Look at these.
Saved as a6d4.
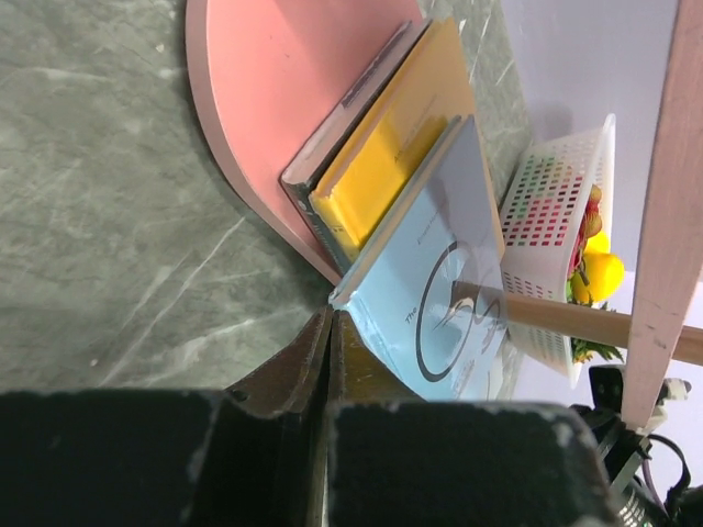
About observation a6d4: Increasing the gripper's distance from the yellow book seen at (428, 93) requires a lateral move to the left.
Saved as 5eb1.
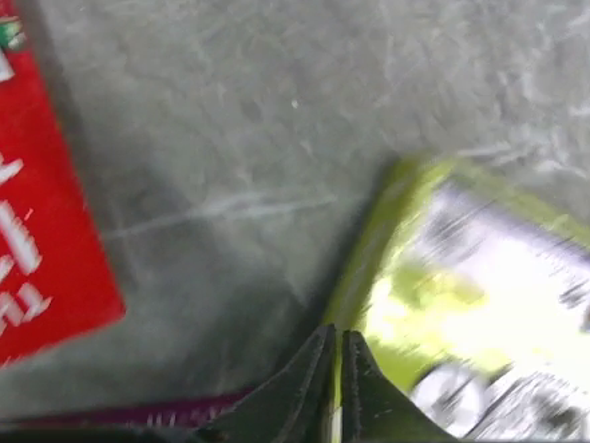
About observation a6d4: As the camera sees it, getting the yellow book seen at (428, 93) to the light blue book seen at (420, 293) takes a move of 5 mm left, 111 mm down and 2 mm back.
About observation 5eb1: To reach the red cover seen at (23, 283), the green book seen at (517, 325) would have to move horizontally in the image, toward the left.
